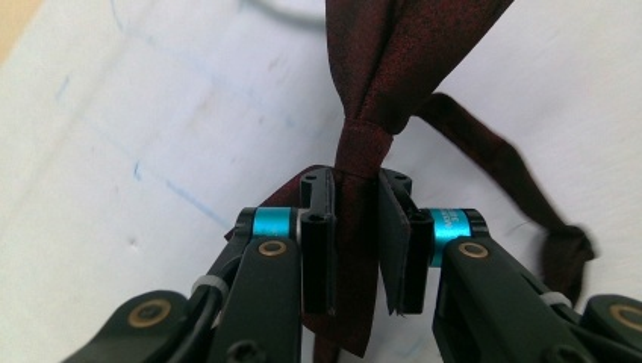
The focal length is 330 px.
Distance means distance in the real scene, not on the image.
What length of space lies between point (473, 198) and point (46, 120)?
0.214 metres

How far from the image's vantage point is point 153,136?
15.9 centimetres

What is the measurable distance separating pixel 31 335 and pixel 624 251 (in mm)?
254

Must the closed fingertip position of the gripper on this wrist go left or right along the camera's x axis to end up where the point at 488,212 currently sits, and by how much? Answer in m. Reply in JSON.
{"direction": "right", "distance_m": 0.053}

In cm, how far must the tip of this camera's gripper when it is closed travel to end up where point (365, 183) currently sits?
1.6

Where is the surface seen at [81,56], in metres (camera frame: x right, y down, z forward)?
(-0.129, -0.067, 0.175)

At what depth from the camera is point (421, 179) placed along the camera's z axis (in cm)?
13.0

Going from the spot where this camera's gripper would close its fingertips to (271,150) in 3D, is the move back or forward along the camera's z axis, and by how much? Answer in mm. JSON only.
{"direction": "forward", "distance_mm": 31}

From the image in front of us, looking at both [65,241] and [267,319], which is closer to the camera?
[267,319]

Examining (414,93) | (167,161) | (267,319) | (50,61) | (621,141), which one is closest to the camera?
(267,319)

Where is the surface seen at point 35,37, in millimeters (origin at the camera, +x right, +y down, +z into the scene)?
(-161, -81, 184)

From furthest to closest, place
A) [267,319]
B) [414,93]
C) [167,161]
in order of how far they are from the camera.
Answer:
[167,161] → [414,93] → [267,319]

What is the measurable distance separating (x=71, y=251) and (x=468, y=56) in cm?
20.3

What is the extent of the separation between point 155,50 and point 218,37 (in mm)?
35

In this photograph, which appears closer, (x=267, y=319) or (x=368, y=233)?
(x=267, y=319)

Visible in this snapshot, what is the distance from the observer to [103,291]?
0.501 ft

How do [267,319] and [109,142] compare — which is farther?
[109,142]

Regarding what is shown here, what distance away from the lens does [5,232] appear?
0.556 ft

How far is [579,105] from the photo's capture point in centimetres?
12.2

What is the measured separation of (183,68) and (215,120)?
0.033m

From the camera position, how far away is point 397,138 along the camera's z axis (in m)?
0.134

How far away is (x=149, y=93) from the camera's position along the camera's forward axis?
0.534ft

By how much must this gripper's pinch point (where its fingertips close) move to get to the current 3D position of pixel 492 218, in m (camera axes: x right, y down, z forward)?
(0.055, 0.006, 0.009)

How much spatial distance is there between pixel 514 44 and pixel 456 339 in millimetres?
117

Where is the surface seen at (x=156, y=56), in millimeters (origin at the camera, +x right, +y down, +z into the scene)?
(-83, -63, 165)

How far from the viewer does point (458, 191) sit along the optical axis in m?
0.127

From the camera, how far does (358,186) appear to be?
0.324 feet
